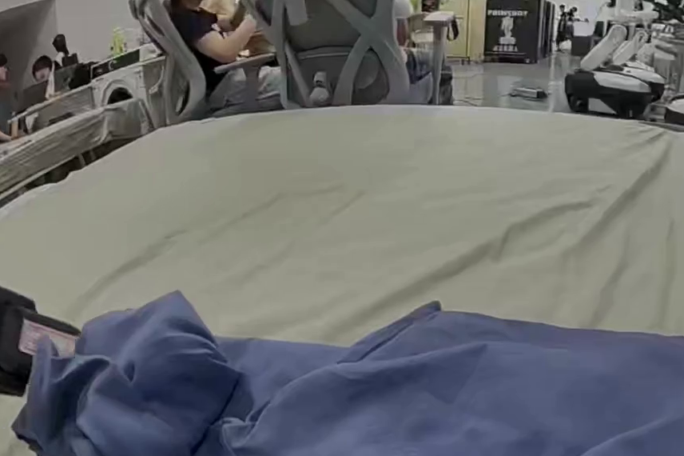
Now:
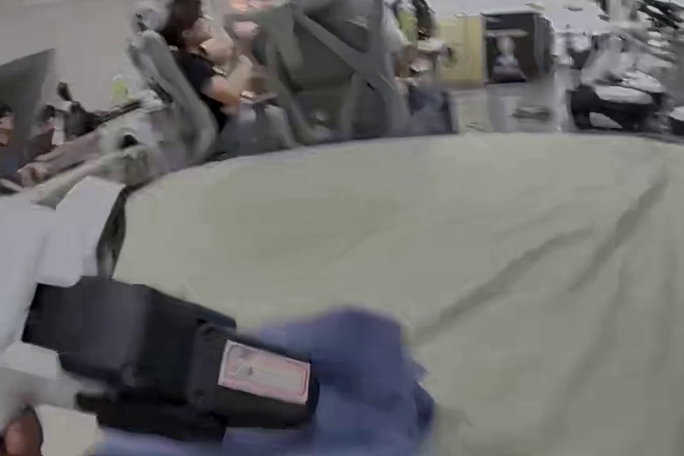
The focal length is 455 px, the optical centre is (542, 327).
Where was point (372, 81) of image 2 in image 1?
[376, 46]
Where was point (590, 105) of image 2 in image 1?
[588, 90]
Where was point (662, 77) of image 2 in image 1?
[662, 68]
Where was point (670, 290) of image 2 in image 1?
[666, 265]
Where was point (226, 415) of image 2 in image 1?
moved
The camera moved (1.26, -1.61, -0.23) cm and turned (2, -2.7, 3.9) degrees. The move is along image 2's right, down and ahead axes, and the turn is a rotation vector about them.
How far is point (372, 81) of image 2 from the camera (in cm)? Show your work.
Match in image 1: (376, 46)
Lens distortion: too large to triangulate
Depth: about 115.4 cm
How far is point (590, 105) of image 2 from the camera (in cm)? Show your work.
Match in image 1: (588, 90)
Lens distortion: too large to triangulate
Depth: about 337.7 cm
